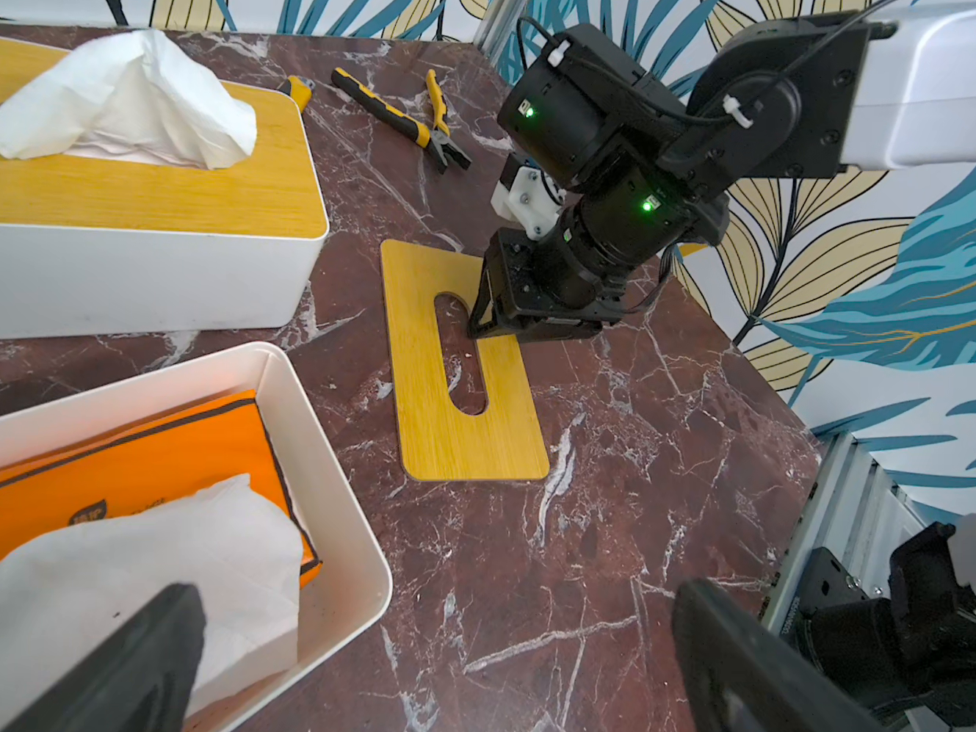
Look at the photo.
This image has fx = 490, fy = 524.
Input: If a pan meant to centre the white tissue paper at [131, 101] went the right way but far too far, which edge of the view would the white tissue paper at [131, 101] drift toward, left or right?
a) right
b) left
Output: a
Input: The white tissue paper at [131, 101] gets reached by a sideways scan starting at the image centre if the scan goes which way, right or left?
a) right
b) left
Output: b
